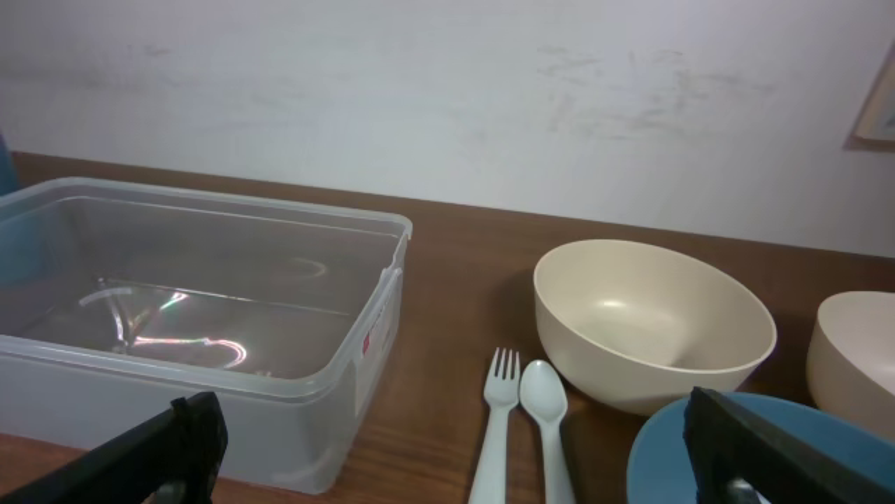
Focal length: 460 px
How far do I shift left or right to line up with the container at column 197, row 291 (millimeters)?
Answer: Left 230 mm.
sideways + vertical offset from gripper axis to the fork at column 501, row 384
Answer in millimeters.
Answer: Right 41 mm, down 154 mm.
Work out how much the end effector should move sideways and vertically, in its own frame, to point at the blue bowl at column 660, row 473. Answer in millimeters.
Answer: Right 109 mm, down 125 mm.
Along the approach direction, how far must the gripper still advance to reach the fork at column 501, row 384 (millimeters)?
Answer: 188 mm.
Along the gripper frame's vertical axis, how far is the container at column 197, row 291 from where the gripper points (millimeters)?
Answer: Down 137 mm.
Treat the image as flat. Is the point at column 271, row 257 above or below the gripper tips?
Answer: Above.
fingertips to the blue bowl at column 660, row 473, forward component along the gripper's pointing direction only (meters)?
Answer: 0.09 m.
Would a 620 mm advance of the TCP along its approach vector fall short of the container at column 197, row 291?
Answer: No.
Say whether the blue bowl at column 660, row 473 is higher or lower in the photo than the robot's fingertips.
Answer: Lower.
